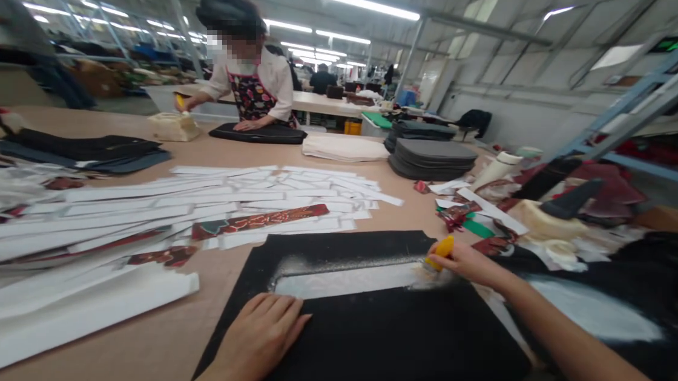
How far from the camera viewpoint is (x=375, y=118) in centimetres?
194.4

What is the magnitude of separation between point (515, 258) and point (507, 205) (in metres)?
0.272

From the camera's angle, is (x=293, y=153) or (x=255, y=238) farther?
(x=293, y=153)

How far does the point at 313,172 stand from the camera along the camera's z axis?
0.715 meters

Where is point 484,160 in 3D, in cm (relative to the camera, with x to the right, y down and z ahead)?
(80.1, -22.3, 95.8)

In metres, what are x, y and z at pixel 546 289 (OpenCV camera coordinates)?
(0.420, 0.268, 0.356)

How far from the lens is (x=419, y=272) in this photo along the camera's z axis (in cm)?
37.9

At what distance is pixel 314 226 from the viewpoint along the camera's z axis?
47.6cm

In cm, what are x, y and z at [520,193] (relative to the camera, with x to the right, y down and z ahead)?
(63.7, 1.6, 60.5)

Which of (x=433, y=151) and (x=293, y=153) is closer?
(x=433, y=151)

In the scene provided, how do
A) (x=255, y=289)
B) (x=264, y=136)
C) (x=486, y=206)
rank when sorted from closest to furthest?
(x=255, y=289)
(x=486, y=206)
(x=264, y=136)

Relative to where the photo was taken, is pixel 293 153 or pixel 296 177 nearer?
pixel 296 177

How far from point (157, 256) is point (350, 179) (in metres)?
0.514

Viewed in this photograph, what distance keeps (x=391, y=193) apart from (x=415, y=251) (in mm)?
263

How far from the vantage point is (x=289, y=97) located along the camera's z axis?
3.324ft

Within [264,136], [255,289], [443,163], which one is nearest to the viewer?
[255,289]

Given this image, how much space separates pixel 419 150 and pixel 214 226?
0.690 m

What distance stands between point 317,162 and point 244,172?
265 mm

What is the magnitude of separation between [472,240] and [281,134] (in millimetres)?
989

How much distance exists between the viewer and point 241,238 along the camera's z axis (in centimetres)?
42.8

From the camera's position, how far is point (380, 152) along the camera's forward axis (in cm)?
90.3

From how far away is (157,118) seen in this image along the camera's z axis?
2.568 ft

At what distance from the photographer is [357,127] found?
250.8 cm
